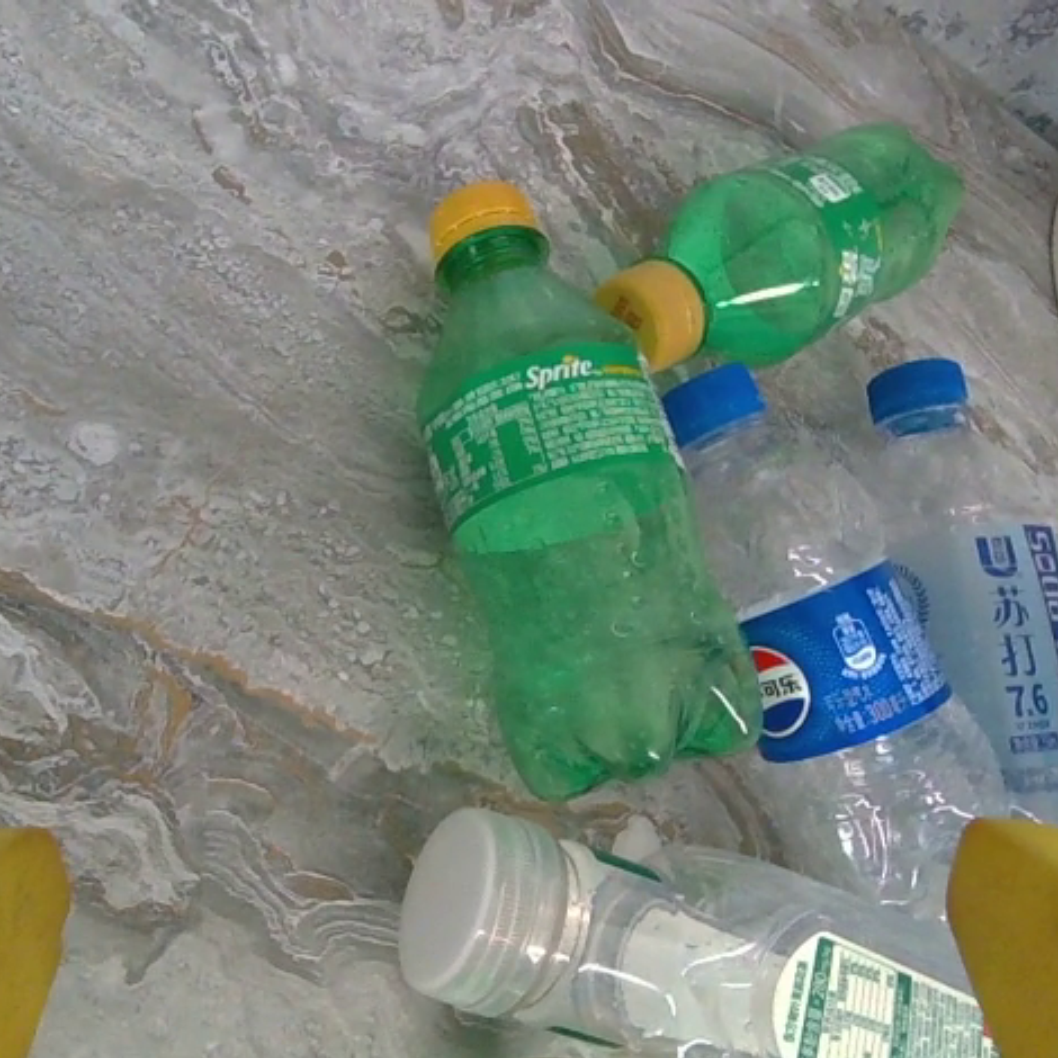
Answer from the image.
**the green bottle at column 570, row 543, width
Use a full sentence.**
The green bottle at column 570, row 543 is approximately 5.7cm in width.

